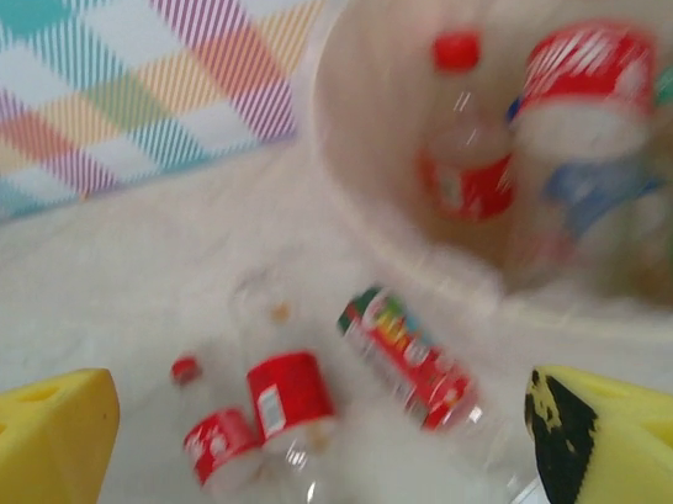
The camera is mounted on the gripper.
Find the left/right offset of the bin seen at (380, 159) relative to the tips of the gripper. Reply in plain English.

From here, 1.5 in right.

How far does the arm still need to advance before the fingertips are even with the bin seen at (380, 159)? Reply in plain English.

It's 8.1 in.

